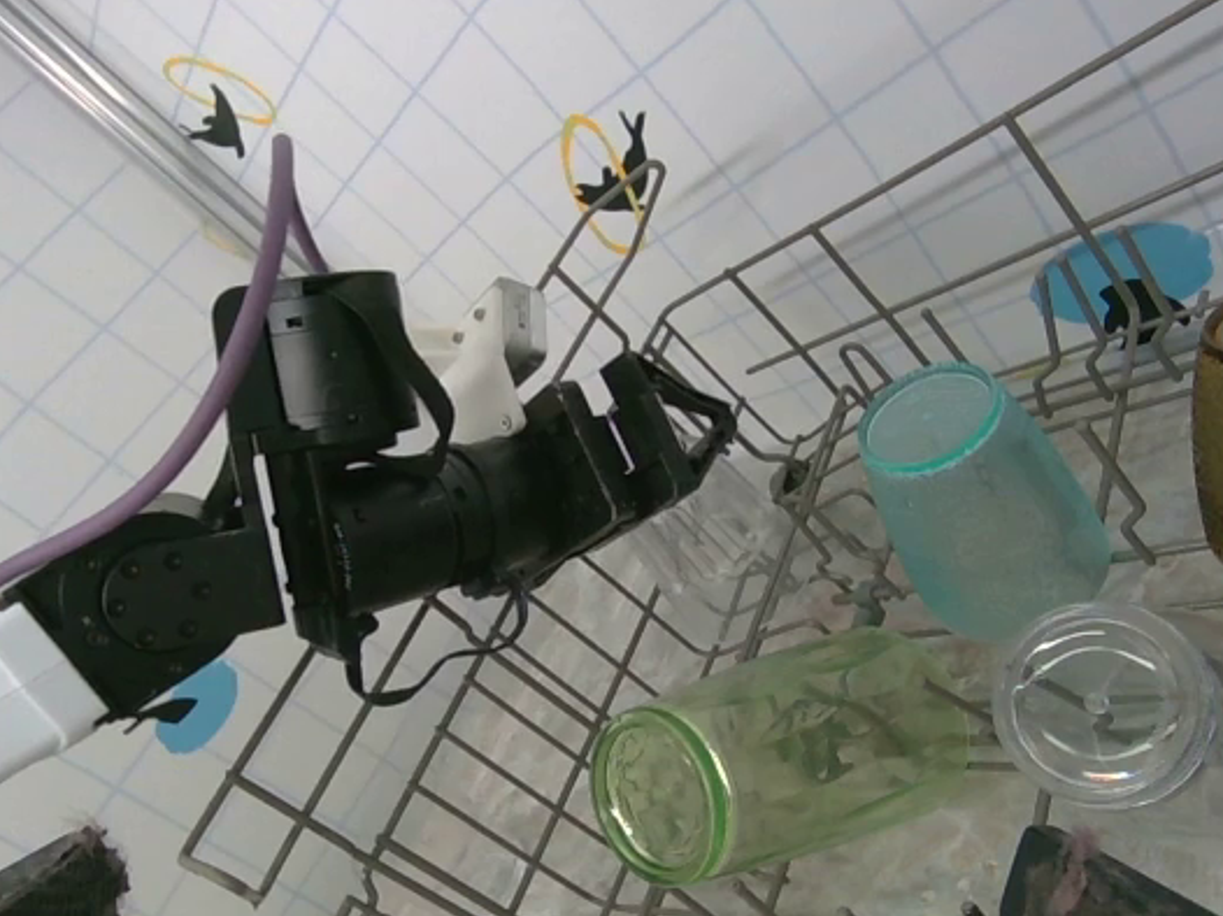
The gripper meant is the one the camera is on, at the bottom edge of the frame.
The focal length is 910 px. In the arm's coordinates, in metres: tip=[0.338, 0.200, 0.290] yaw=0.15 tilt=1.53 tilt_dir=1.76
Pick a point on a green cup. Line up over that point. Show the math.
Green cup: at (789, 754)
Spot straight below the gripper: below the image
Offset right in the image: about -0.041 m
Offset up in the image: about 0.167 m
Image right, in the arm's axes = (cos(yaw), sin(yaw)) = (cos(0.15), sin(0.15)) = (0.989, 0.149)
Image up, in the arm's axes = (-sin(yaw), cos(yaw)) = (-0.149, 0.989)
Move = offset right * image right + offset up * image up = -0.041 * (0.989, 0.149) + 0.167 * (-0.149, 0.989) = (-0.065, 0.159) m
New position = tip + move = (0.338, 0.200) + (-0.065, 0.159) = (0.273, 0.359) m
Length of the move = sqrt((-0.065)^2 + 0.159^2) = 0.172 m
Lined up already (within 0.02 m)? 0.172 >= 0.02, so no
